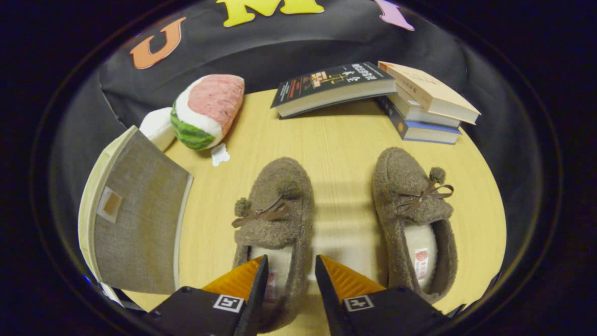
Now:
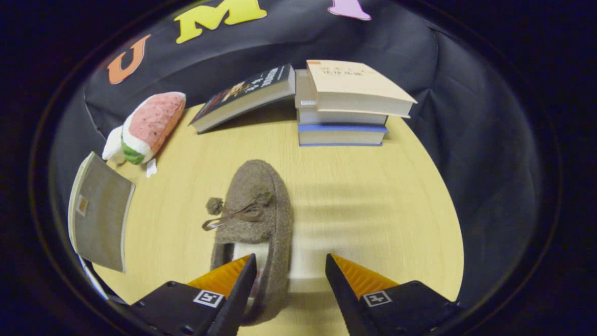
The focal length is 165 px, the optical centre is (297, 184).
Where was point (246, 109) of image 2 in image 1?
[346, 98]
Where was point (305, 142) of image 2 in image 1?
[409, 136]
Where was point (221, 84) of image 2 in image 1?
[280, 74]
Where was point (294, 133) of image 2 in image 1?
[391, 127]
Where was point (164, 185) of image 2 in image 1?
[251, 173]
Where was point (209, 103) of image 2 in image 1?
[289, 89]
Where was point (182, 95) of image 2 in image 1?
[241, 79]
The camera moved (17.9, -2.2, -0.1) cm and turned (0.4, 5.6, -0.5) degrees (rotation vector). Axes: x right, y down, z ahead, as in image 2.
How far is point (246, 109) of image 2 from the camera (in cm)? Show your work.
In image 1: (346, 98)
Lens distortion: too large to triangulate
Estimated depth ≈ 27.9 cm
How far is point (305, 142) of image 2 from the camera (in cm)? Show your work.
In image 1: (409, 136)
Lens distortion: too large to triangulate
Estimated depth ≈ 27.7 cm
